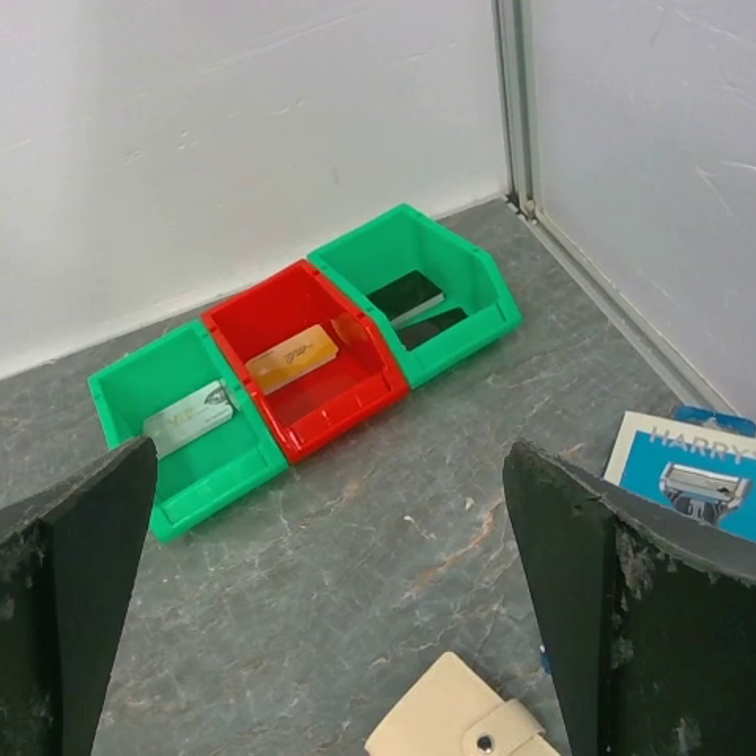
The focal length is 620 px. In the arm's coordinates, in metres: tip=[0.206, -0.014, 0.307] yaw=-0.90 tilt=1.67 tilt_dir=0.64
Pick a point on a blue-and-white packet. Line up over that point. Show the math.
Blue-and-white packet: pixel (717, 478)
Spot straight below the gripper: below the image
Gap right in the image ≈ 0.185 m
Gap up in the image ≈ 0.141 m
Image right, in the arm's axes = (cos(yaw), sin(yaw)) = (cos(-0.90), sin(-0.90)) = (0.622, -0.783)
Image up, in the arm's axes = (-sin(yaw), cos(yaw)) = (0.783, 0.622)
Move = gap right * image right + gap up * image up = 0.185 * (0.622, -0.783) + 0.141 * (0.783, 0.622) = (0.225, -0.057) m
Goal = tip + move = (0.206, -0.014) + (0.225, -0.057) = (0.431, -0.071) m
Length of the move = sqrt(0.225^2 + (-0.057)^2) = 0.232 m
Already lined up (within 0.02 m)? 0.232 >= 0.02, so no
